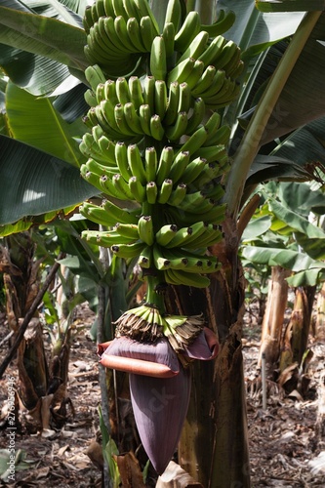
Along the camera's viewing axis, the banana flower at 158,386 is 5.2 feet out.
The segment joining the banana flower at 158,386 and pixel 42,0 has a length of 4.1 feet.
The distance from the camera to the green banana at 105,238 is 5.6 feet.
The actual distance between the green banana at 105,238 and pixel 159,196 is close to 0.5 feet.
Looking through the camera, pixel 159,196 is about 5.4 feet away.
